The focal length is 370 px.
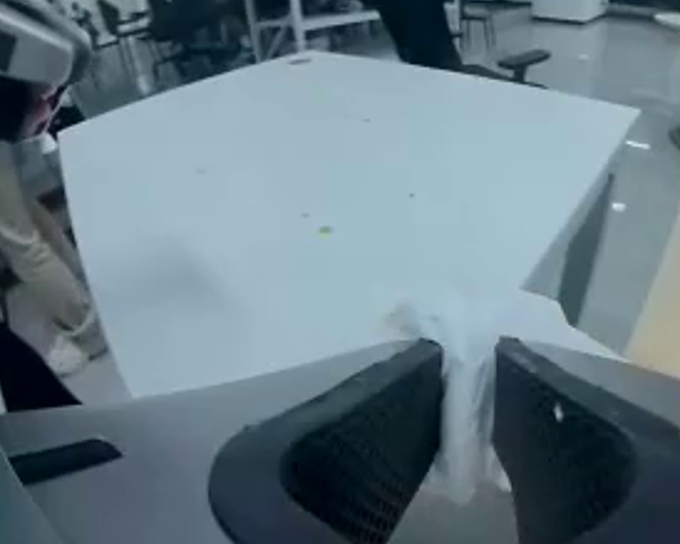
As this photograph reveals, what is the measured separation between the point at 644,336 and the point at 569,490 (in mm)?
168

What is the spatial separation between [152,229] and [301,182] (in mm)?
146

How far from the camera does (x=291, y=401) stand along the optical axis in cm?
8.1

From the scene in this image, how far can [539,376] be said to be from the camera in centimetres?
8.0

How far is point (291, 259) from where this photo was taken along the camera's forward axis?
0.293 meters

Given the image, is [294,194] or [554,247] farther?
[294,194]

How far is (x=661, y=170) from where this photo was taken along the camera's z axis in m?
1.417

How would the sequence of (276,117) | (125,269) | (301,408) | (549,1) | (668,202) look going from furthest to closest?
1. (549,1)
2. (668,202)
3. (276,117)
4. (125,269)
5. (301,408)

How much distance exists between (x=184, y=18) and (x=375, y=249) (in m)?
3.853

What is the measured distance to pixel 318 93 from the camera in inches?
22.72

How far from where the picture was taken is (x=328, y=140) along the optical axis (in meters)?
0.434

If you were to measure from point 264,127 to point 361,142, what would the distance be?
0.157 meters

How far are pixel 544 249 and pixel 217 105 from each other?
578 mm

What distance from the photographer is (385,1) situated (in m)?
1.069

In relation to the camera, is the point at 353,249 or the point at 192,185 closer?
the point at 353,249

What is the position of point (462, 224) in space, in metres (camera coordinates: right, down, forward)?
(0.094, -0.034, 0.281)

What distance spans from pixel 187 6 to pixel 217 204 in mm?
3704

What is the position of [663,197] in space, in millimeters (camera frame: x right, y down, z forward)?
(1458, -261, 1279)

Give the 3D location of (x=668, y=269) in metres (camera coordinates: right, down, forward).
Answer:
(0.222, 0.013, 0.199)

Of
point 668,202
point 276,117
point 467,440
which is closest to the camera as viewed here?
point 467,440

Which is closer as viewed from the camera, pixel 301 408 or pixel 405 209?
pixel 301 408

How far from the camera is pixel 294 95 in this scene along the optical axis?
0.586 metres

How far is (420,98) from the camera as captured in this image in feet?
1.631
